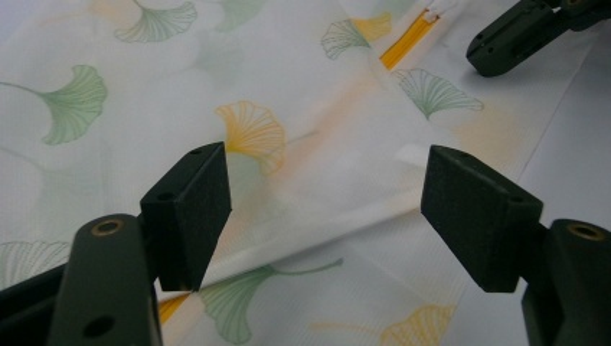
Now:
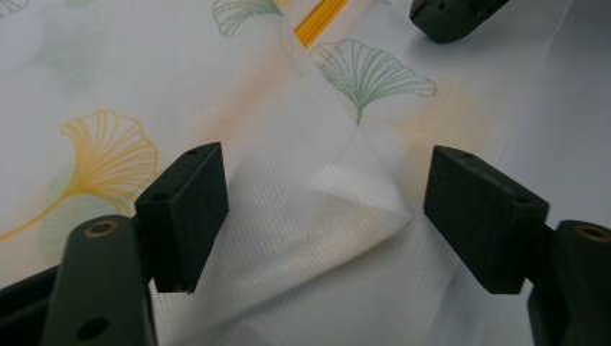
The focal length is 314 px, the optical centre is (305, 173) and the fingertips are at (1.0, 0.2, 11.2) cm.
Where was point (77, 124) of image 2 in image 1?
[225, 109]
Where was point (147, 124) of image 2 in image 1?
[275, 112]
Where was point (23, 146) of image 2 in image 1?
[189, 120]
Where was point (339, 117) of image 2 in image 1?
[414, 115]
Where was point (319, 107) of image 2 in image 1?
[397, 111]
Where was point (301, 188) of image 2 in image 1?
[390, 158]
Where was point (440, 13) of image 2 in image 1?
[489, 55]
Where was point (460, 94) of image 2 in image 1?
[500, 112]
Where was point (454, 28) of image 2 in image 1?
[498, 66]
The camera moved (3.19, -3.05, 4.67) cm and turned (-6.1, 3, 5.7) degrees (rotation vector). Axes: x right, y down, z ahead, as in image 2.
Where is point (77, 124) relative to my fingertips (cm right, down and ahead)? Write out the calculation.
In image 1: (225, 109)
Lens distortion: small
With the camera's turn undone = (225, 109) rotated by (6.1, -3, -5.7) degrees = (197, 82)
Parallax in x = 197 - 77 = 120 px
Pixels from centre = 197 - 305 = -108 px
Depth = (focal length * move right - pixels from centre * move ahead) / parallax = (314 * 3.19 - (-108) * 4.67) / 120 = (1001.66 - (-504.36)) / 120 = 1506.02 / 120 = 12.6 cm
Right of the camera = (x - centre x) * depth / focal length = (77 - 305) * 12.6 / 314 = -9.1 cm
Down from the camera = (y - centre y) * depth / focal length = (124 - 173) * 12.6 / 314 = -2.0 cm
From the fingertips = (right, down, depth) - fingertips = (-9.1, -2.0, 12.6) - (1.0, 0.2, 11.2) = (-10.1, -2.2, 1.4) cm
Between the fingers? no
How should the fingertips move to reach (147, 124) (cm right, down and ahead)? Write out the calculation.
In image 1: (275, 112)
Lens distortion: small
With the camera's turn undone = (275, 112) rotated by (6.1, -3, -5.7) degrees = (249, 80)
Parallax in x = 249 - 147 = 102 px
Pixels from centre = 249 - 305 = -56 px
Depth = (focal length * move right - pixels from centre * move ahead) / parallax = (314 * 3.19 - (-56) * 4.67) / 102 = (1001.66 - (-261.52)) / 102 = 1263.18 / 102 = 12.4 cm
Right of the camera = (x - centre x) * depth / focal length = (147 - 305) * 12.4 / 314 = -6.2 cm
Down from the camera = (y - centre y) * depth / focal length = (124 - 173) * 12.4 / 314 = -1.9 cm
From the fingertips = (right, down, depth) - fingertips = (-6.2, -1.9, 12.4) - (1.0, 0.2, 11.2) = (-7.2, -2.1, 1.2) cm
Between the fingers? no
